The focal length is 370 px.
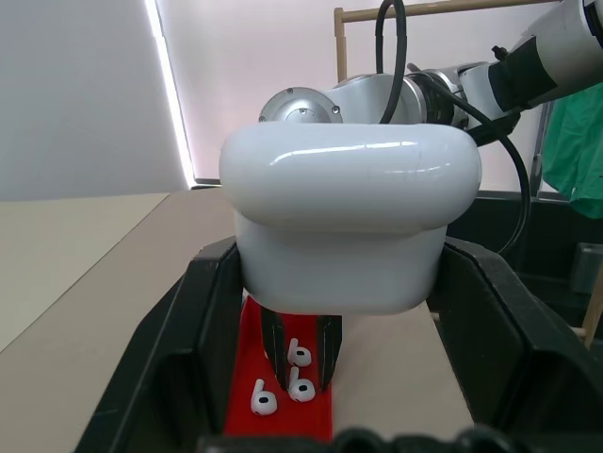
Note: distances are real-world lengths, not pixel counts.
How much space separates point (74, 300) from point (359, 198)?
443 millimetres

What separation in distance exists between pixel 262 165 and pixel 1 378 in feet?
1.223

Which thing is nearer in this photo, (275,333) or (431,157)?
(431,157)

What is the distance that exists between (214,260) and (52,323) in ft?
1.282

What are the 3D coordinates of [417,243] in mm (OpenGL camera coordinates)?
(26, -4, -82)

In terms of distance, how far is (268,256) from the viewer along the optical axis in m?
0.086

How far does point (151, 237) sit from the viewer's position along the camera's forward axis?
0.555 metres

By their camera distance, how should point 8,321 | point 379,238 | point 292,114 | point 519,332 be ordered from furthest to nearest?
point 8,321
point 292,114
point 379,238
point 519,332

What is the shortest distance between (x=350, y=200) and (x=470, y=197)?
0.024m

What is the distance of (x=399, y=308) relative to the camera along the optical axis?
0.297 feet

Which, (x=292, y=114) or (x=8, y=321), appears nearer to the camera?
(x=292, y=114)

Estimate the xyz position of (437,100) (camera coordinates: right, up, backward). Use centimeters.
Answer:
(10.5, 9.8, -28.4)

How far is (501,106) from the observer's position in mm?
301

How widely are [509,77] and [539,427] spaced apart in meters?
0.302

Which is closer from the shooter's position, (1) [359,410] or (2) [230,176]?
(2) [230,176]

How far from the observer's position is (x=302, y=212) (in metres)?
0.073

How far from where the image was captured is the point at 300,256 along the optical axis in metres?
0.085

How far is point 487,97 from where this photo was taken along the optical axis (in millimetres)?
301

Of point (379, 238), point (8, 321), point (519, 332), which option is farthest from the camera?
point (8, 321)

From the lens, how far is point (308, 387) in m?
0.264

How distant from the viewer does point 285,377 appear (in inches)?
10.69

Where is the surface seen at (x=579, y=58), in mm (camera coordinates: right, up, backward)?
(193, 118, -254)

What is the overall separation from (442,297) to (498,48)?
29.6cm
